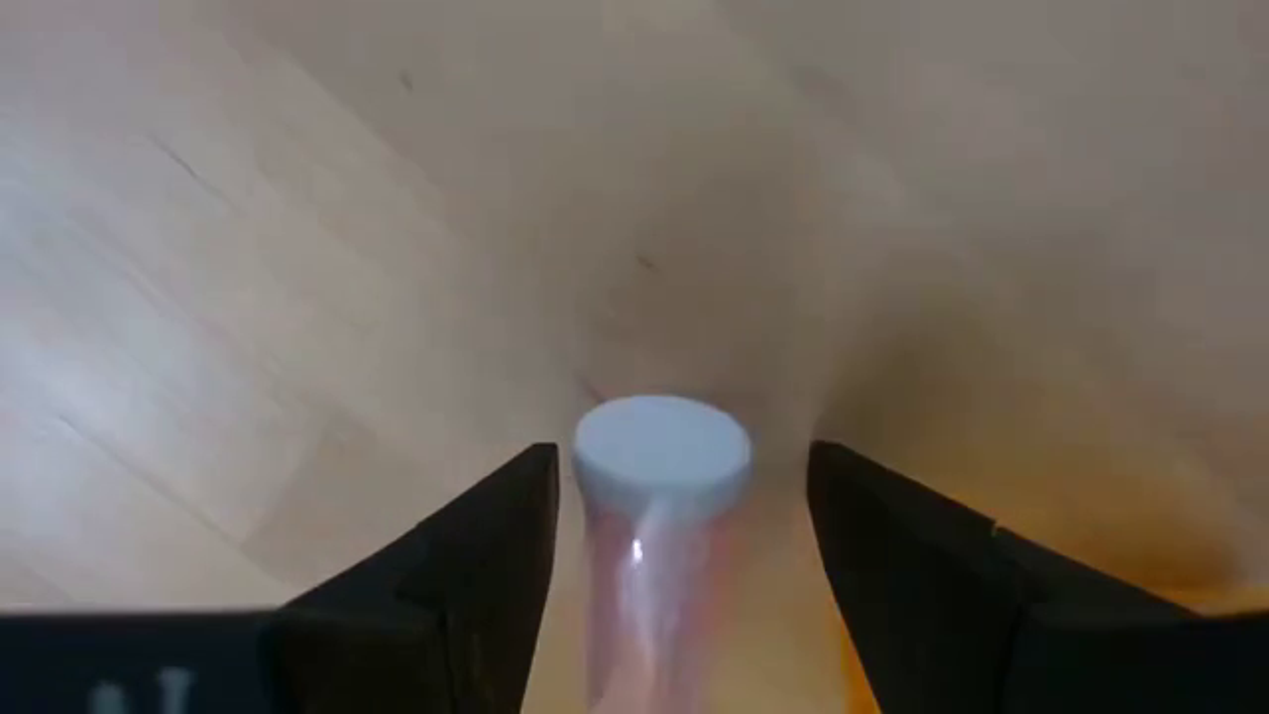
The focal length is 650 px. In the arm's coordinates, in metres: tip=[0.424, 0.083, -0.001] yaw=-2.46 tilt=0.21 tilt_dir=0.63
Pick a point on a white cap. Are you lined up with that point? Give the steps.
White cap: pixel (661, 453)
Going straight down, the gripper lands at: (695, 468)
Error right in the image ≈ -0.004 m
Error up in the image ≈ 0.006 m
Image right, in the arm's axes = (cos(yaw), sin(yaw)) = (cos(-2.46), sin(-2.46)) = (-0.777, -0.630)
Image up, in the arm's axes = (-sin(yaw), cos(yaw)) = (0.630, -0.777)
Move = error right × image right + error up × image up = -0.004 × (-0.777, -0.630) + 0.006 × (0.630, -0.777) = (0.007, -0.002) m
Target = tip + move = (0.424, 0.083) + (0.007, -0.002) = (0.431, 0.081) m
Length of the move = √(0.007² + (-0.002)²) = 0.007 m
Lined up (within 0.02 m)? 0.007 < 0.02, so yes
